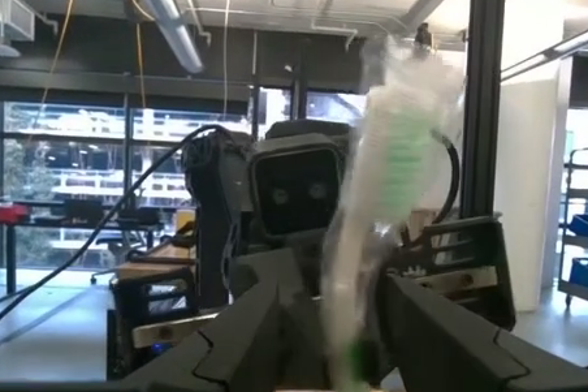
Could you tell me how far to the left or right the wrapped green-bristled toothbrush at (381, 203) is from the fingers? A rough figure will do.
right by 0.01 meters
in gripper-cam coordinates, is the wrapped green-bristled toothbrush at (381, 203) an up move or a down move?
up
